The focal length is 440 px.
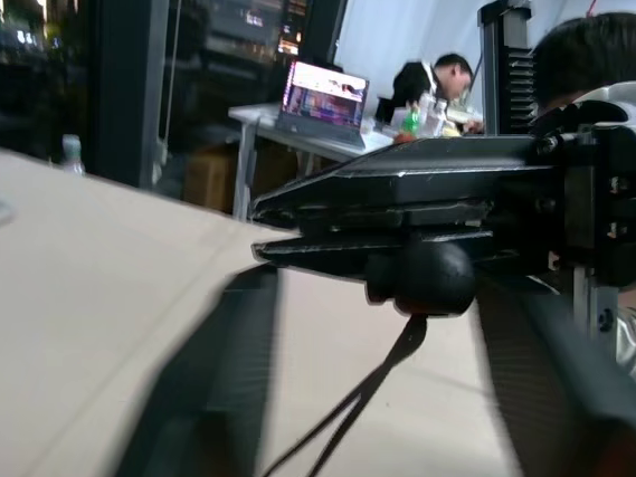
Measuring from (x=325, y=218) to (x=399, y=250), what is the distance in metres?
0.02

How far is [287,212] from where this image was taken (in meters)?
0.10

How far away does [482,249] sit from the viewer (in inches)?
4.13

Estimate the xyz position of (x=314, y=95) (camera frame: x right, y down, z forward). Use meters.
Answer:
(-0.010, -0.445, 1.371)

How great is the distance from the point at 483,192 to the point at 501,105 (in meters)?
0.06

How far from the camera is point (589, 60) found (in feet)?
2.65

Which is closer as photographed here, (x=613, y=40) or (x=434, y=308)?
(x=434, y=308)

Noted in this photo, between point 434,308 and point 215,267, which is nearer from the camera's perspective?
point 434,308

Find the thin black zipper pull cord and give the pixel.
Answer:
(359, 403)

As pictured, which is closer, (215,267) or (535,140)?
(535,140)

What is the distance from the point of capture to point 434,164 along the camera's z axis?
98mm

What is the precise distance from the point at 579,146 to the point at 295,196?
0.235 ft

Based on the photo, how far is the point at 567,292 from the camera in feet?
0.37

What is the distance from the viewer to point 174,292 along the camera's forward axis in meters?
0.44

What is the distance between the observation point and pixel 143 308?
40.3 cm

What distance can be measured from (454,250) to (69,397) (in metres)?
0.31

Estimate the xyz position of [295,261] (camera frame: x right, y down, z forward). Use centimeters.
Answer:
(-0.5, 0.5, 9.7)

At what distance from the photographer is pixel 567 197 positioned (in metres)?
0.11
